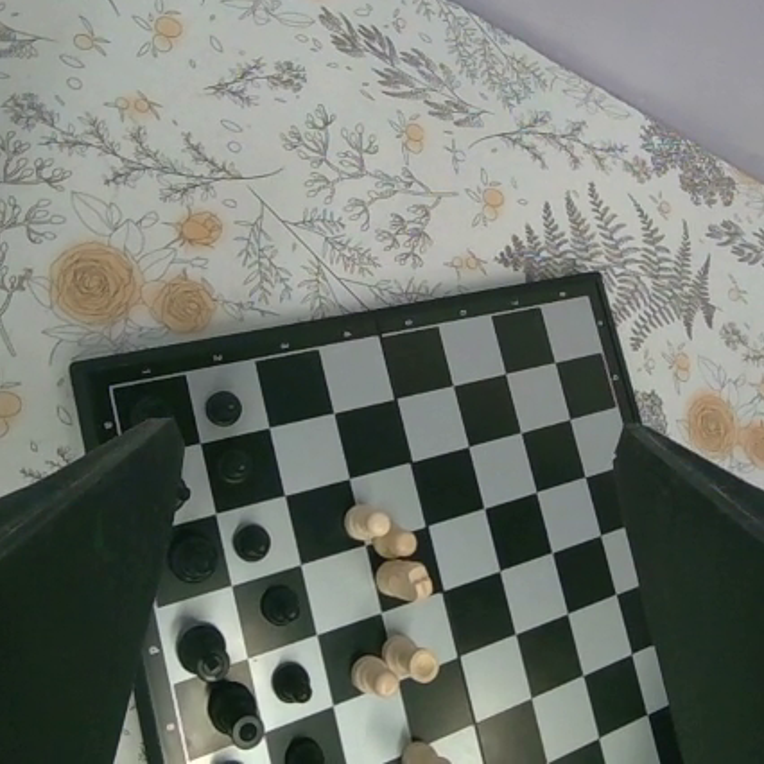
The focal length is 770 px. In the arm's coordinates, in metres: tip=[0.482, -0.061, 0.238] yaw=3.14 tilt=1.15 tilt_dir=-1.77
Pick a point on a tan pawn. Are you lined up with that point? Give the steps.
Tan pawn: pixel (411, 660)
Where the gripper would land if it went straight down: (219, 488)
Offset right in the picture: about 0.079 m
Offset up in the picture: about -0.073 m
Picture right, in the arm's axes = (cos(yaw), sin(yaw)) = (cos(3.14), sin(3.14)) = (-1.000, 0.002)
Picture up, in the arm's axes = (-sin(yaw), cos(yaw)) = (-0.002, -1.000)
Move = offset right * picture right + offset up * picture up = 0.079 * (-1.000, 0.002) + (-0.073) * (-0.002, -1.000) = (-0.079, 0.073) m
New position = tip + move = (0.482, -0.061) + (-0.079, 0.073) = (0.403, 0.012) m
Length of the move = sqrt((-0.079)^2 + 0.073^2) = 0.108 m
Lined up (within 0.02 m)? 0.108 >= 0.02, so no
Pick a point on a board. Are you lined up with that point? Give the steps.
Board: pixel (438, 409)
Where the gripper would land if it went straight down: (219, 488)
Offset right in the picture: about 0.105 m
Offset up in the picture: about 0.040 m
Picture right, in the arm's axes = (cos(yaw), sin(yaw)) = (cos(3.14), sin(3.14)) = (-1.000, 0.002)
Picture up, in the arm's axes = (-sin(yaw), cos(yaw)) = (-0.002, -1.000)
Move = offset right * picture right + offset up * picture up = 0.105 * (-1.000, 0.002) + 0.040 * (-0.002, -1.000) = (-0.105, -0.040) m
New position = tip + move = (0.482, -0.061) + (-0.105, -0.040) = (0.377, -0.101) m
Length of the move = sqrt((-0.105)^2 + (-0.040)^2) = 0.112 m
Lined up (within 0.02 m)? 0.112 >= 0.02, so no
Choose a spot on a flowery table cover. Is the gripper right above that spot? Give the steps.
Flowery table cover: pixel (52, 131)
Where the gripper would land if it went straight down: (219, 488)
Offset right in the picture: about -0.084 m
Offset up in the picture: about 0.162 m
Picture right, in the arm's axes = (cos(yaw), sin(yaw)) = (cos(3.14), sin(3.14)) = (-1.000, 0.002)
Picture up, in the arm's axes = (-sin(yaw), cos(yaw)) = (-0.002, -1.000)
Move = offset right * picture right + offset up * picture up = -0.084 * (-1.000, 0.002) + 0.162 * (-0.002, -1.000) = (0.084, -0.162) m
New position = tip + move = (0.482, -0.061) + (0.084, -0.162) = (0.566, -0.223) m
Length of the move = sqrt(0.084^2 + (-0.162)^2) = 0.182 m
Lined up (within 0.02 m)? 0.182 >= 0.02, so no
